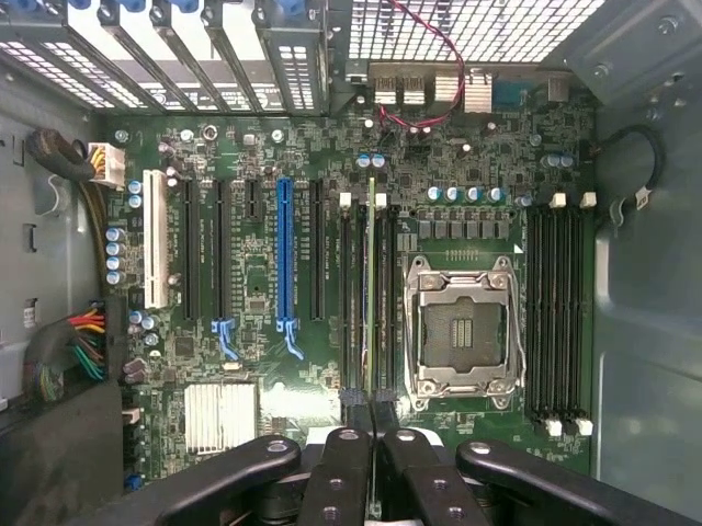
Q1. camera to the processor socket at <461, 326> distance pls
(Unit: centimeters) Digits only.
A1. 28

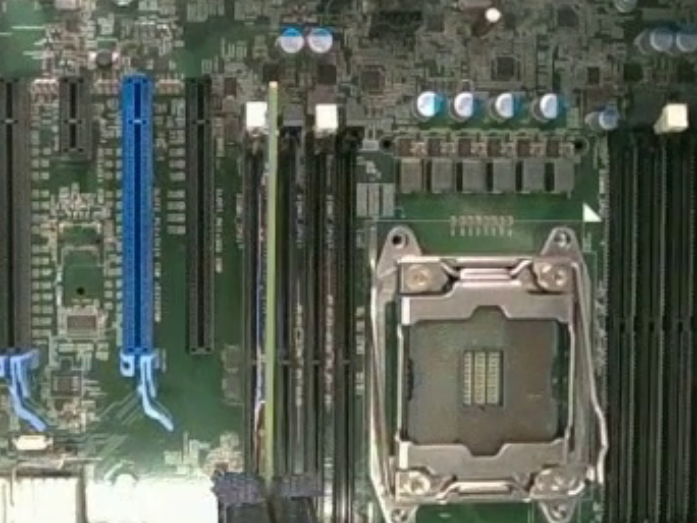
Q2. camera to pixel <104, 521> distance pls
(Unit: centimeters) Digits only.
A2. 26

